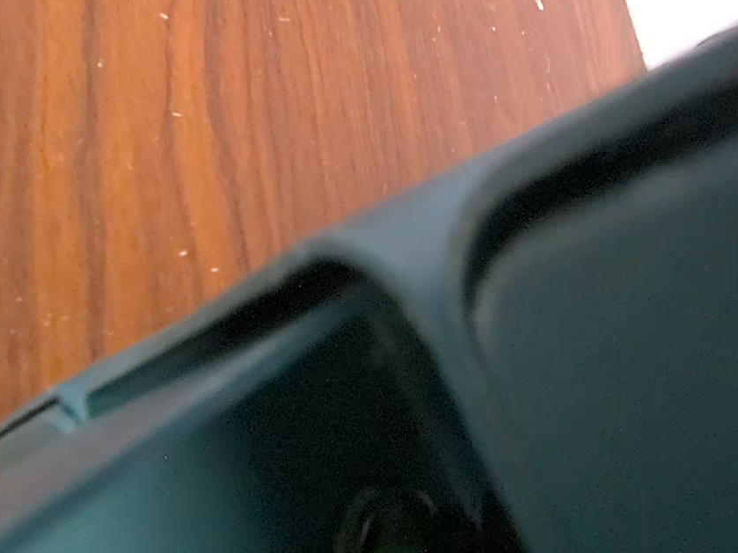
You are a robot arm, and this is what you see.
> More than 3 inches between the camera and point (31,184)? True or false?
true
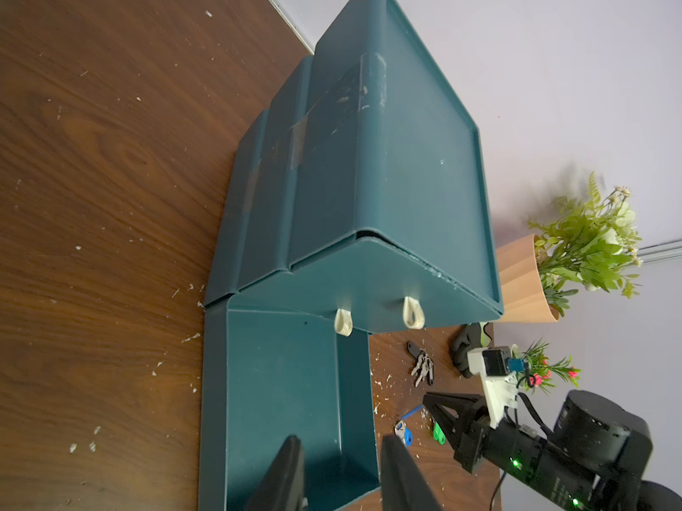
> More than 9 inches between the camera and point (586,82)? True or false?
true
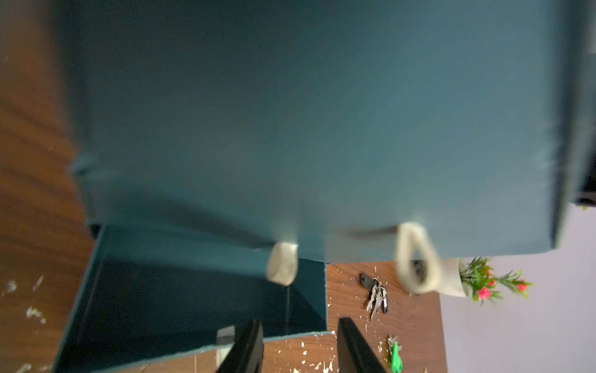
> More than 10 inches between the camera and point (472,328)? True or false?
true
